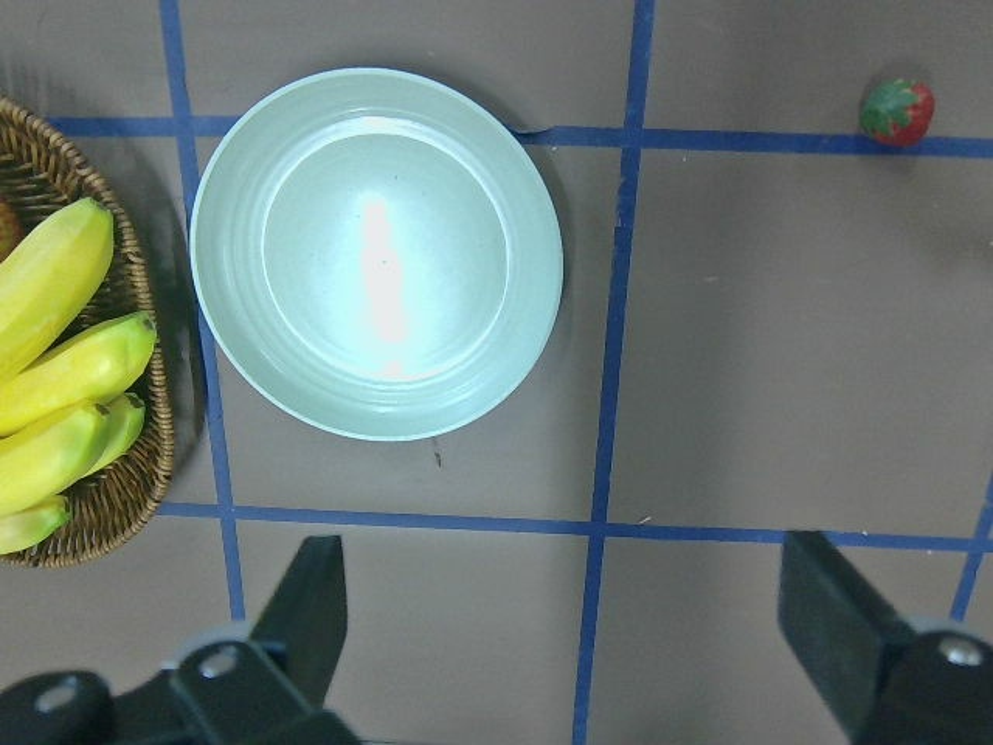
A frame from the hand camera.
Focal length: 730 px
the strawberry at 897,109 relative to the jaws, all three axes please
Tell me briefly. Should be 16.7 centimetres right, 12.1 centimetres up and 21.6 centimetres forward.
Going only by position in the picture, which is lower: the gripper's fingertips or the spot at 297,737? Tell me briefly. The spot at 297,737 is lower in the picture.
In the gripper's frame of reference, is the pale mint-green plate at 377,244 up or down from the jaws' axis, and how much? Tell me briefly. 5.7 centimetres up relative to the gripper axis.
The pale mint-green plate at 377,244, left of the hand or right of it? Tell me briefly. Should be left.
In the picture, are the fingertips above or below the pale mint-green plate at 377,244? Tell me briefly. The fingertips appear below the pale mint-green plate at 377,244 in the picture.
